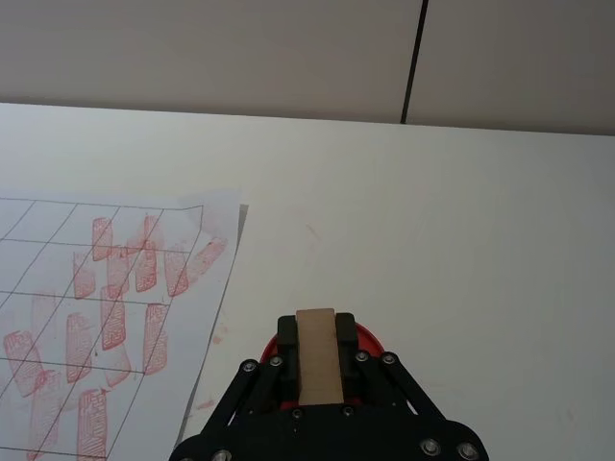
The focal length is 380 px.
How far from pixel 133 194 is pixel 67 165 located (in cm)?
6.8

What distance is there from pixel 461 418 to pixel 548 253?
0.118 meters

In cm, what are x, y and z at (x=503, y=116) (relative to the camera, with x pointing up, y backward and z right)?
(9.7, -31.8, 16.5)

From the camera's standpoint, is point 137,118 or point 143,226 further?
point 137,118

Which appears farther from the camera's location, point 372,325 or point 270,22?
point 270,22

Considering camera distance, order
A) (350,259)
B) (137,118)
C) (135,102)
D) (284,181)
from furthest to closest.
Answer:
(135,102) → (137,118) → (284,181) → (350,259)

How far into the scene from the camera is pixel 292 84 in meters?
0.329

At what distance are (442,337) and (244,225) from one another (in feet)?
0.451

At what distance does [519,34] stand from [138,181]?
29.6cm

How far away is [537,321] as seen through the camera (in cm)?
20.9

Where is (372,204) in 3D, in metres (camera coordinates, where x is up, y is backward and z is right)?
(0.018, -0.256, 0.043)

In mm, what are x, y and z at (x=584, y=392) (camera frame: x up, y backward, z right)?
(-81, -188, 139)

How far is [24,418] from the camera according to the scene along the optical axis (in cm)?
18.7

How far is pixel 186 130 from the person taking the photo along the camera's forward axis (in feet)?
1.024

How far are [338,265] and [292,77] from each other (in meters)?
0.182

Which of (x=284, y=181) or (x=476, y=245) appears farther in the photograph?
(x=284, y=181)

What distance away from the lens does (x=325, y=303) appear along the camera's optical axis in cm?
21.9

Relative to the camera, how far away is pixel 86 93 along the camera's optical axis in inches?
14.69

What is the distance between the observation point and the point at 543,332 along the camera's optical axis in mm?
205

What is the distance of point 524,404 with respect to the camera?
0.610ft

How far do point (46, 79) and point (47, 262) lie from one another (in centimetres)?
23.2

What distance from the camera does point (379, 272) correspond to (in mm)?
228

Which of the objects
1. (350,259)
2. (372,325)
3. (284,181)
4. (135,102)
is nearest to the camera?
(372,325)
